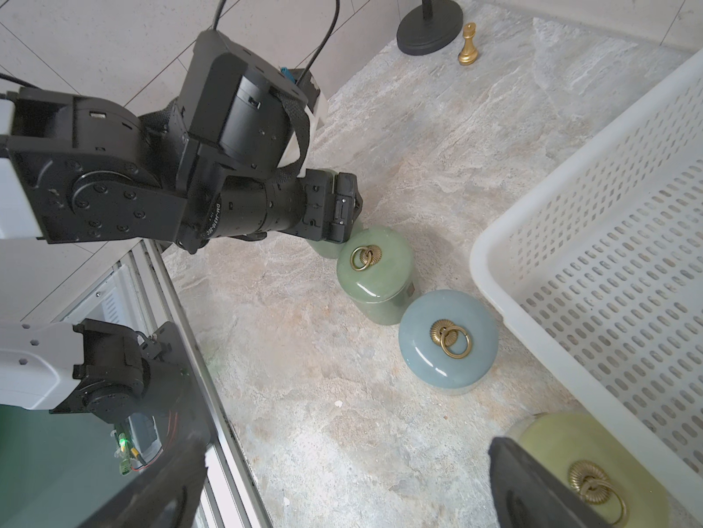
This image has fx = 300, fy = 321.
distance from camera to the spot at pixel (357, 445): 0.318 m.
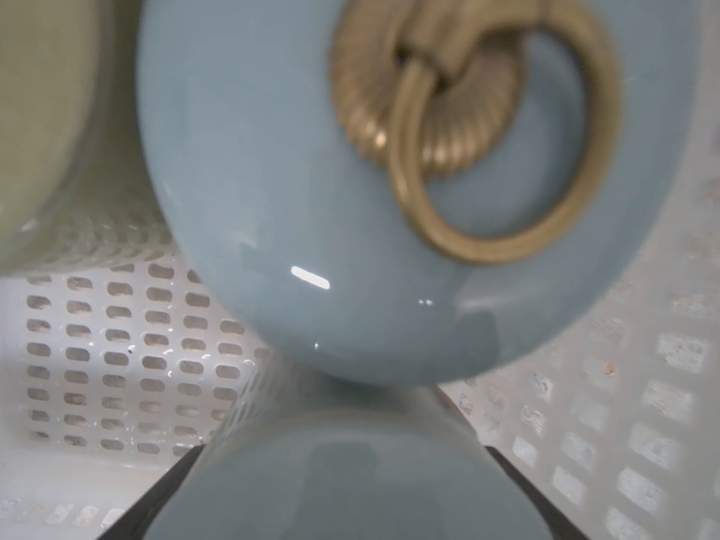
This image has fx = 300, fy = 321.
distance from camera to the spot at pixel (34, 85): 0.043 m.
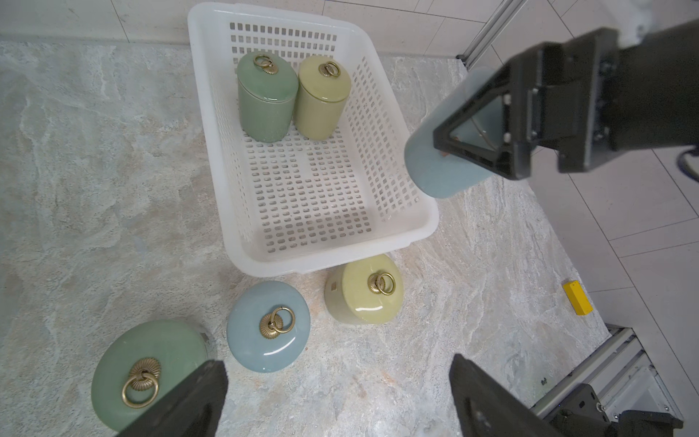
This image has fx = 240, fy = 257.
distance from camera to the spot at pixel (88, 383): 0.243 m.
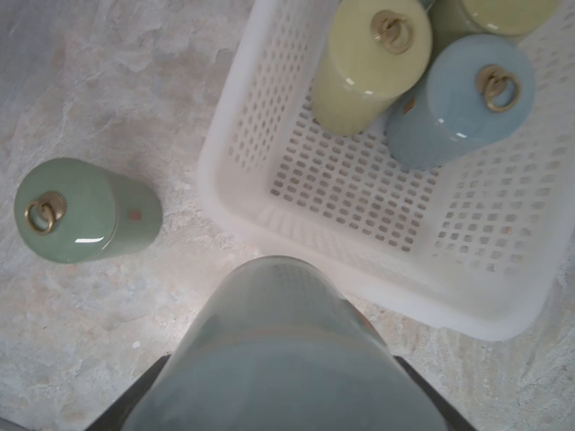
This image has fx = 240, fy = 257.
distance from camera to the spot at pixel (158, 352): 0.269 m.
